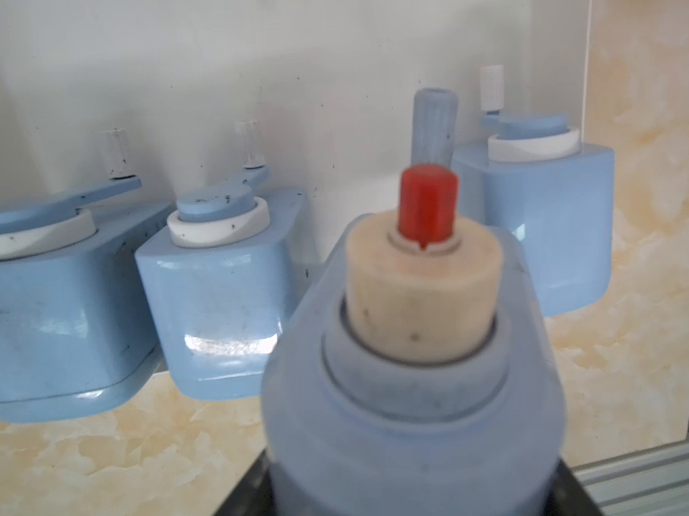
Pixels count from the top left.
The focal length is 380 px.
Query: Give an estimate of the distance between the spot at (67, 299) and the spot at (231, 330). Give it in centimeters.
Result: 5.5 cm
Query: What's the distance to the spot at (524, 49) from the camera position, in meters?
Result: 0.185 m
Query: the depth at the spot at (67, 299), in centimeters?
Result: 14.8 cm
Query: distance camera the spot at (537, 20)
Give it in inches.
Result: 6.9 in
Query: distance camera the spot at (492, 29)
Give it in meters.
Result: 0.183 m
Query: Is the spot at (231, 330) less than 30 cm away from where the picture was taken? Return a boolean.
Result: true
